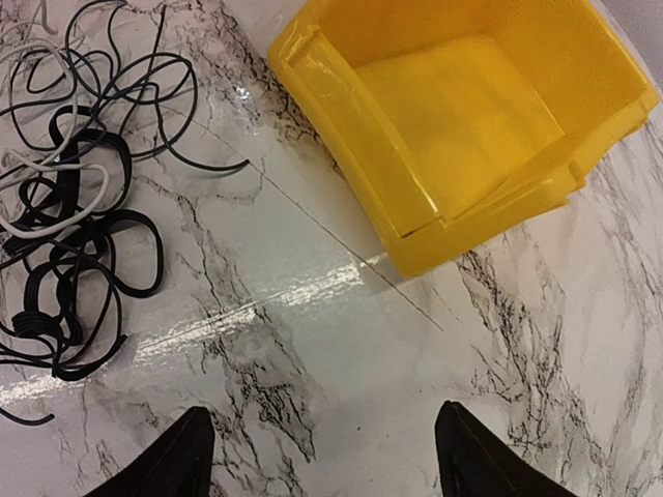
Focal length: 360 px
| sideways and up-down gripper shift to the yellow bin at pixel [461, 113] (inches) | 3 to the right, then 3 up |
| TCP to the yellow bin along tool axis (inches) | 5 |
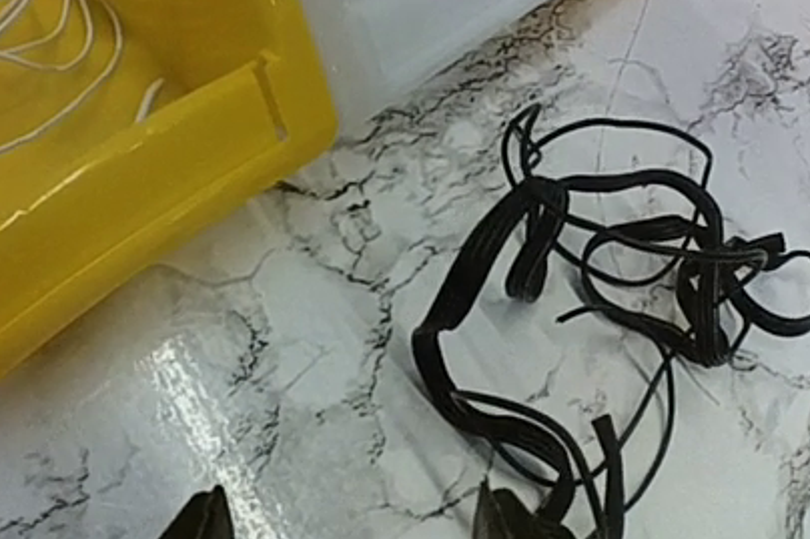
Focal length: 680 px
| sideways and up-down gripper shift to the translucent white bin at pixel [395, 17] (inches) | 0 to the right, then 2 up |
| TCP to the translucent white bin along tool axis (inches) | 5 |
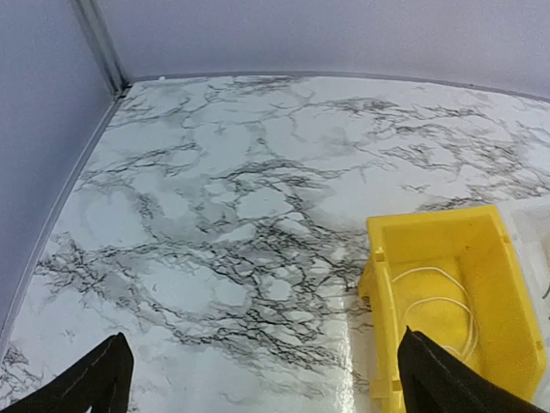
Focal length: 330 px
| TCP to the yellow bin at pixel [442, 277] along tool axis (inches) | 6 |
